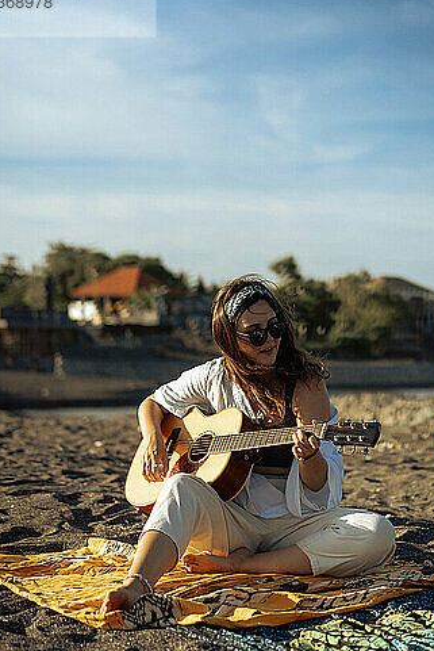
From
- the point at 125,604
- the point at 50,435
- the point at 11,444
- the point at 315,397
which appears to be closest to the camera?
the point at 125,604

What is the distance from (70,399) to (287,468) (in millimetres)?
20394

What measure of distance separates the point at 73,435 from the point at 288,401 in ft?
24.5

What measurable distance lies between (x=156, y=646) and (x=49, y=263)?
7347 cm

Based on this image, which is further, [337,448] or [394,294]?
[394,294]

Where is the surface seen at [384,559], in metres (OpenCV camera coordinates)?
(0.73, 1.01, 3.37)

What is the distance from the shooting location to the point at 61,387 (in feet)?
82.9

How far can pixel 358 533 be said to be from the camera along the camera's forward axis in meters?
3.22

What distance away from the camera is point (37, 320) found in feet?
115

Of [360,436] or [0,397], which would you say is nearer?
[360,436]

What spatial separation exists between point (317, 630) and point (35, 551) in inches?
66.5

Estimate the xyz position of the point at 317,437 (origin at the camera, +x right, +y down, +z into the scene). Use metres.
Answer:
(0.38, 0.42, 2.94)

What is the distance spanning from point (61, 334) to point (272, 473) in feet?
103

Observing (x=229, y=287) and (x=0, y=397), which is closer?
(x=229, y=287)

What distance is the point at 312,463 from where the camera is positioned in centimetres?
308

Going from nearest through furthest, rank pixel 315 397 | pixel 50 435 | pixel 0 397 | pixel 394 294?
pixel 315 397
pixel 50 435
pixel 0 397
pixel 394 294

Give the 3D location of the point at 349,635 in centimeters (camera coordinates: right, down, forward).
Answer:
(47, 111, 278)

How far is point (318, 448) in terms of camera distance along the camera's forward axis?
302cm

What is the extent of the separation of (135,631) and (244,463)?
79 centimetres

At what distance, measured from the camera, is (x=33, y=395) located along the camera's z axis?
23.3 metres

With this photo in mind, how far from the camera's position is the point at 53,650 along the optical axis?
8.80 ft

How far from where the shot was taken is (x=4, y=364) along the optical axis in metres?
30.9

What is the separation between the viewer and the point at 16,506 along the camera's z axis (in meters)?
4.91
